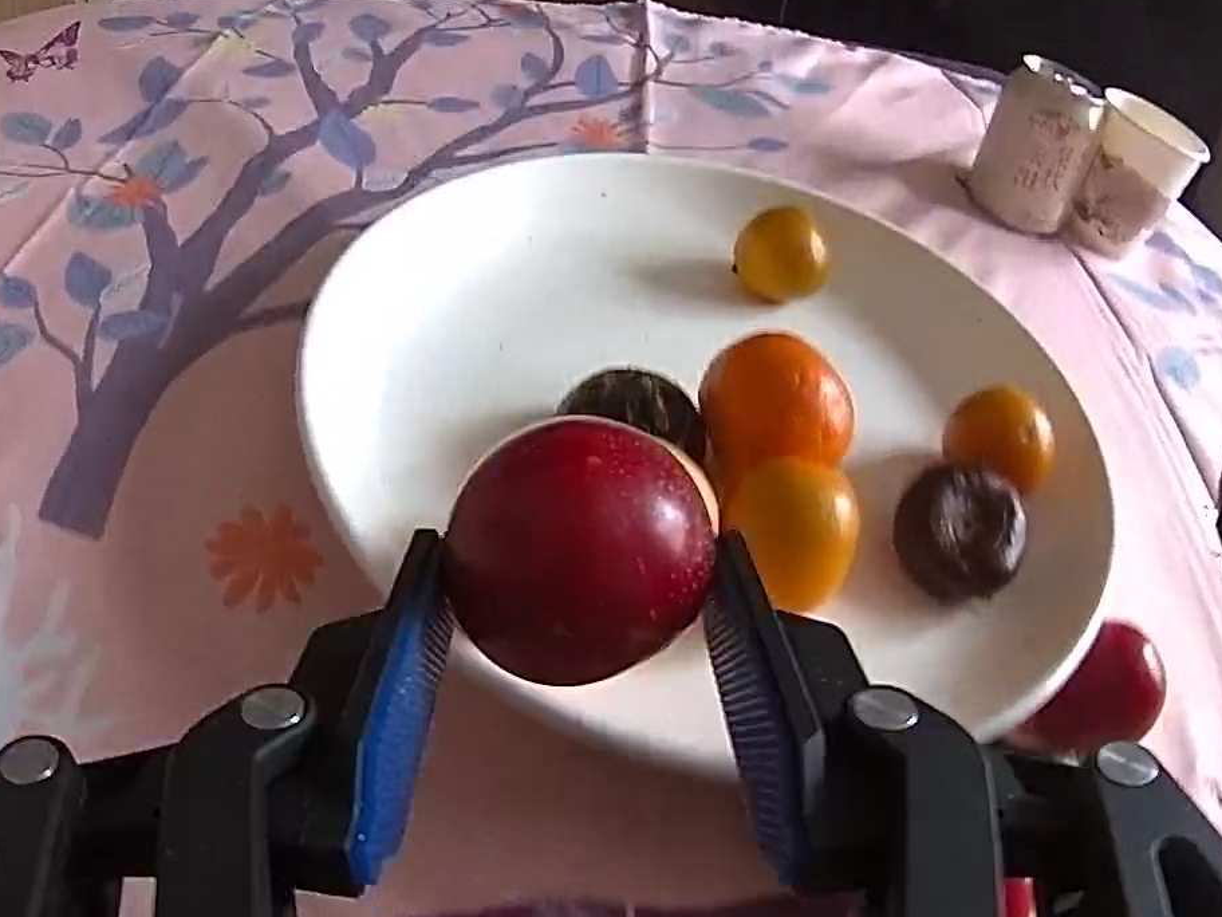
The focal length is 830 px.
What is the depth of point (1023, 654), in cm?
18.4
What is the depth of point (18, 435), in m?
0.216
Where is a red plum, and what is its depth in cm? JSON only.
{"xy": [579, 550], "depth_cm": 9.8}
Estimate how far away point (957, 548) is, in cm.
20.6
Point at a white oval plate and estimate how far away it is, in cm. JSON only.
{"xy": [452, 302], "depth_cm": 27.3}
